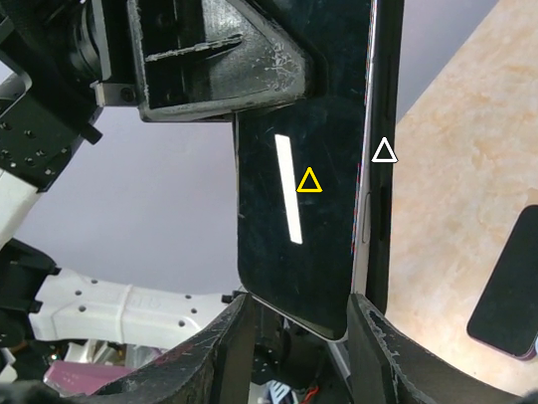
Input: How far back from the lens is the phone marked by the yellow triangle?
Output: 15.2 cm
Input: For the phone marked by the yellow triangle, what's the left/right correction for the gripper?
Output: 0.3 cm to the right
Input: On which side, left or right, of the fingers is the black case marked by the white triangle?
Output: right
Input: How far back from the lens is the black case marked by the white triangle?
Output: 13.7 cm
